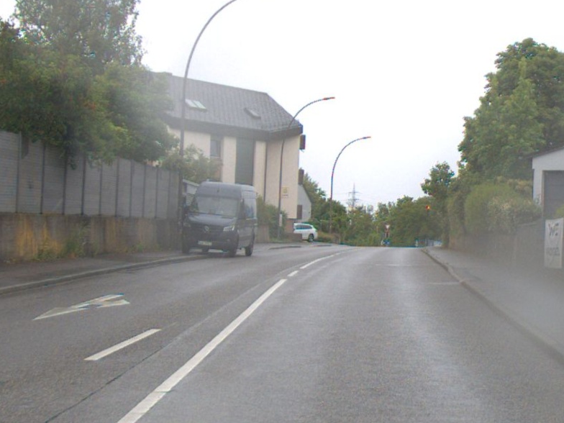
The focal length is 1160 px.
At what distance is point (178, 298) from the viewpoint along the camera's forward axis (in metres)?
21.0

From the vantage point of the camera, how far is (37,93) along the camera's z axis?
92.5ft

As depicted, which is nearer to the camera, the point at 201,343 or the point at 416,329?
the point at 201,343

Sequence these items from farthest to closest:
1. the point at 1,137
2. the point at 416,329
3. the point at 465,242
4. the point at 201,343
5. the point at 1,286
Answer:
the point at 465,242 > the point at 1,137 > the point at 1,286 > the point at 416,329 > the point at 201,343

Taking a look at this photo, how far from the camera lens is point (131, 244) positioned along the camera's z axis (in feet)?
128

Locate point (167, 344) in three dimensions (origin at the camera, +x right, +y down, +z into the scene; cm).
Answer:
(-133, 149, 1399)

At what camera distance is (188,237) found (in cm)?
4243

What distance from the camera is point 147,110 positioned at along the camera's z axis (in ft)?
133

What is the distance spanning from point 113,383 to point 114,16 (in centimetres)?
4188

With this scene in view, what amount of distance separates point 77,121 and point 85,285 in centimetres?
546

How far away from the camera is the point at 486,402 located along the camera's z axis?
947 cm

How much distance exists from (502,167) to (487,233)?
6.71 m

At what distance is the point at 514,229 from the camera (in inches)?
1267

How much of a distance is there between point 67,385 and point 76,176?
2271 centimetres

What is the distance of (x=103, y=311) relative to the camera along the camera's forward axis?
61.3 ft

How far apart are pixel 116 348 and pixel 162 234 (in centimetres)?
3013

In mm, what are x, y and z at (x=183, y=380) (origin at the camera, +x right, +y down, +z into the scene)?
(-888, 1479, 10827)

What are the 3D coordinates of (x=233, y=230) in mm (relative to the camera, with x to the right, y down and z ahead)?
(-1730, 655, 42595)

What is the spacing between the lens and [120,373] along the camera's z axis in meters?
11.4

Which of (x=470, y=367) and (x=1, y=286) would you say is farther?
(x=1, y=286)

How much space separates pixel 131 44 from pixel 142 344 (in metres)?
38.9

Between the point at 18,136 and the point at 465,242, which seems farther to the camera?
the point at 465,242

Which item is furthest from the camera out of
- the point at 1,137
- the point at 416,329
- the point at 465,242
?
the point at 465,242
